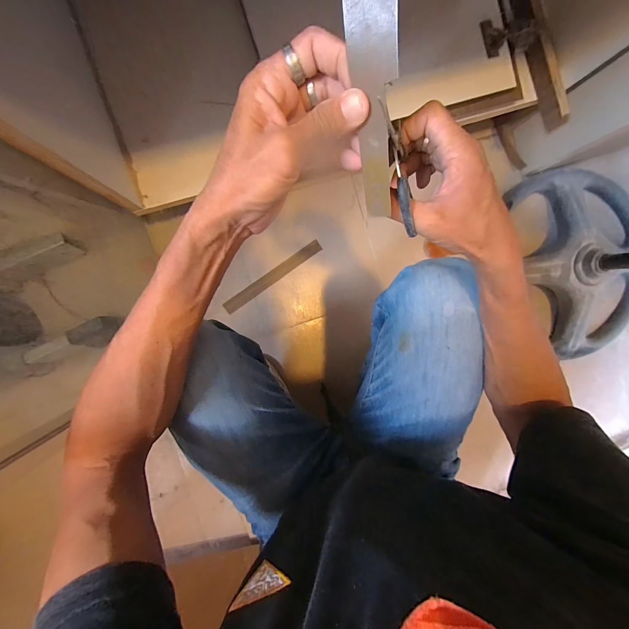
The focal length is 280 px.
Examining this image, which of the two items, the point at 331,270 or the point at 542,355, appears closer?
the point at 542,355

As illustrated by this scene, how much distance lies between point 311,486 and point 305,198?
0.57 m

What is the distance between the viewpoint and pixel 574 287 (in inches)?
26.34

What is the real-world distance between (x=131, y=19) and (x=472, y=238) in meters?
0.67

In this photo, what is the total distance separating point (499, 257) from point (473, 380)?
156 mm

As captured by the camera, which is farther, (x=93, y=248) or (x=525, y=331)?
(x=93, y=248)

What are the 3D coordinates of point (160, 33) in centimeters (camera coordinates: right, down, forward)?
(-27.2, -49.5, 50.0)

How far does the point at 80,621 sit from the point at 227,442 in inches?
6.40

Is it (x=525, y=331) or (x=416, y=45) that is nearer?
(x=525, y=331)

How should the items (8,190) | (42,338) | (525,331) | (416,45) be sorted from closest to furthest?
1. (525,331)
2. (8,190)
3. (416,45)
4. (42,338)

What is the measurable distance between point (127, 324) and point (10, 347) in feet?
1.82

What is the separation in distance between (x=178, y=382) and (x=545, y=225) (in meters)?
0.90

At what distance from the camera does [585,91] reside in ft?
1.83

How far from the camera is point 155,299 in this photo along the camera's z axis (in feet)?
0.69

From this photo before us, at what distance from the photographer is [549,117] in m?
0.56

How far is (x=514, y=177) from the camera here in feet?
2.38

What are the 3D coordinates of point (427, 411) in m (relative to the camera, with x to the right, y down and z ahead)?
(0.139, 0.120, 0.349)

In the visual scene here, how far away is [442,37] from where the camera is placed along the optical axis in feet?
1.65

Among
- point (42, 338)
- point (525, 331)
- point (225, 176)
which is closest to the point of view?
point (225, 176)

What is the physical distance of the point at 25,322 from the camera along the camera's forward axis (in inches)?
23.23

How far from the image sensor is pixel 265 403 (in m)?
0.34

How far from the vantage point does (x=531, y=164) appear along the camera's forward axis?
2.270ft

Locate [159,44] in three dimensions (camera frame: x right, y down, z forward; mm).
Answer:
(-275, -480, 504)
